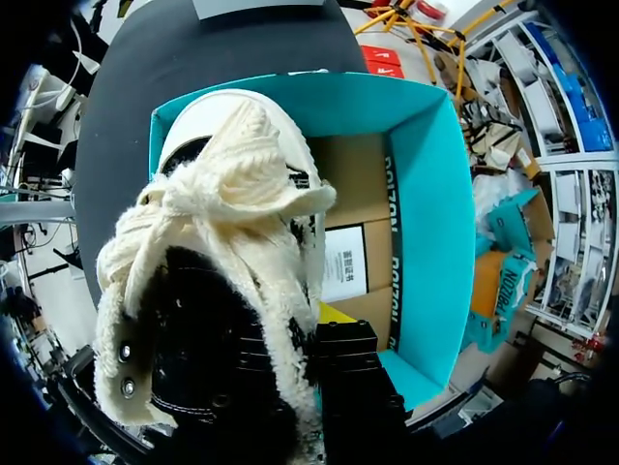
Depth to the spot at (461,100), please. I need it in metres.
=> 1.08 m
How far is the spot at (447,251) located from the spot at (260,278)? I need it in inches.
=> 9 in
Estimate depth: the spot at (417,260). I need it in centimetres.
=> 25 cm
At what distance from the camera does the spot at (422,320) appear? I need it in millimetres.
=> 246 mm
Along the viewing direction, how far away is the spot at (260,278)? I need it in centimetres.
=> 6 cm
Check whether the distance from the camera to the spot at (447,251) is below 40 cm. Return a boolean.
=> true
